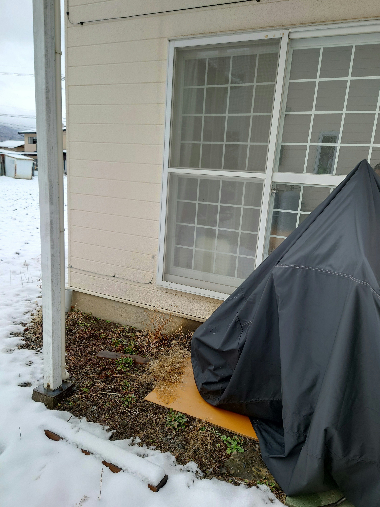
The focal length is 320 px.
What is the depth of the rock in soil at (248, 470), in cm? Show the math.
Opposite edges: (257, 445), (278, 488)
Real size ≈ 26.3 cm
Size in pixels = sqrt((278 - 257)^2 + (488 - 445)^2) = 48 px
Distance from the camera = focal length * real size / size in pixels = 320 * 26.3 / 48 = 175.3 cm
